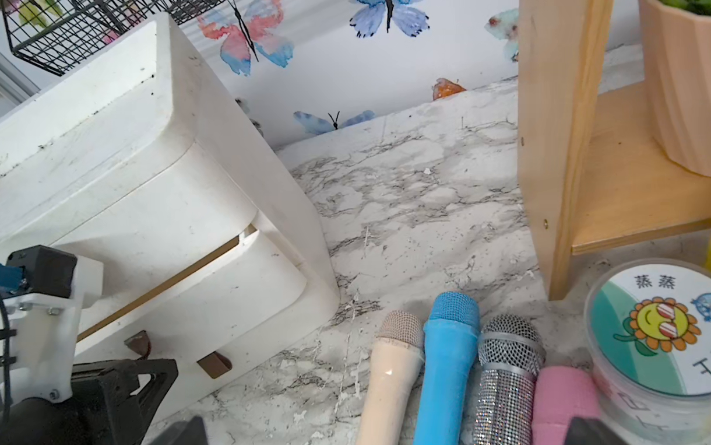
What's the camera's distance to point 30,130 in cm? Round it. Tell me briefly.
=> 40 cm.
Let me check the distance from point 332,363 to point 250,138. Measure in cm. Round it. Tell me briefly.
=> They're about 23 cm apart.
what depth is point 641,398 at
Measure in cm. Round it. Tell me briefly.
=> That's 21 cm.
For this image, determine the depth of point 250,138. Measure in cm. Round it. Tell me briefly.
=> It's 41 cm away.
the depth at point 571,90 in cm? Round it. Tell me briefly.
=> Around 20 cm.
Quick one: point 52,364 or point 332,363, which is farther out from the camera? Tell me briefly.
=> Point 332,363 is further.
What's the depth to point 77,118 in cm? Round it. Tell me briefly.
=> About 41 cm.
